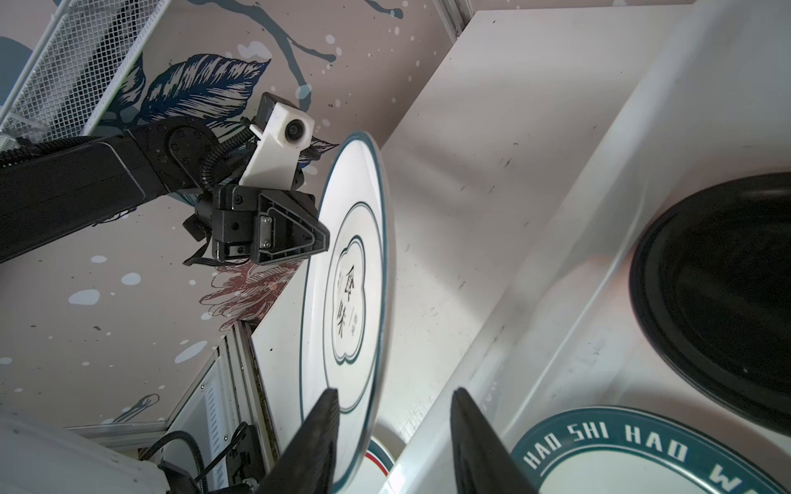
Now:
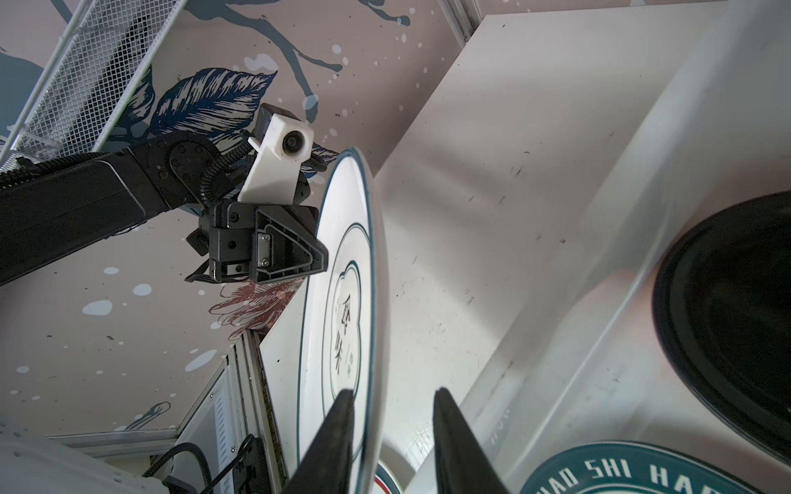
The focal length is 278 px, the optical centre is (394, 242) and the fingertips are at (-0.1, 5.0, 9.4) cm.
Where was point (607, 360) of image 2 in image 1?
[588, 335]
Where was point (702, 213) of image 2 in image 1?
[675, 196]
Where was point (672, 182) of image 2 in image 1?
[647, 166]
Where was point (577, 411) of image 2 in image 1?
[561, 382]
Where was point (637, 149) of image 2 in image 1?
[614, 135]
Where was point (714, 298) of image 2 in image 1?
[684, 274]
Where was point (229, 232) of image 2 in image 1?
[233, 214]
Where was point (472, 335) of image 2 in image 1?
[462, 317]
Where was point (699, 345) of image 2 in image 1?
[670, 317]
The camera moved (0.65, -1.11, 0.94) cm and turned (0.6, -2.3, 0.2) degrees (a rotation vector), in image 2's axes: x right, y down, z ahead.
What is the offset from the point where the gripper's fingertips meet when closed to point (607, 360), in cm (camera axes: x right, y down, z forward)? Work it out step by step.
Match in image 1: (588, 335)
Lens distortion: small, but non-square pixels can throw off triangulation
Depth ≈ 21.4 cm
Right of the camera ≈ 16.4 cm
Down from the camera ≈ 8.5 cm
Offset = (right, down, depth) − fingertips = (16.4, 8.5, 21.4) − (-0.1, 5.0, 9.4) = (16.5, 3.5, 12.0) cm
Between the fingers? no
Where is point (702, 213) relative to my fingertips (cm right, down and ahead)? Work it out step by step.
Match in image 1: (675, 196)
Lens distortion: small, but non-square pixels can throw off triangulation
Depth ≈ 19.7 cm
Right of the camera = (x − centre x) × depth / focal length = (702 − 394) × 19.7 / 278 = 21.8 cm
Down from the camera = (y − centre y) × depth / focal length = (213 − 242) × 19.7 / 278 = -2.1 cm
Offset = (right, down, depth) − fingertips = (21.8, -2.1, 19.7) − (-0.1, 5.0, 9.4) = (21.9, -7.1, 10.3) cm
Between the fingers? no
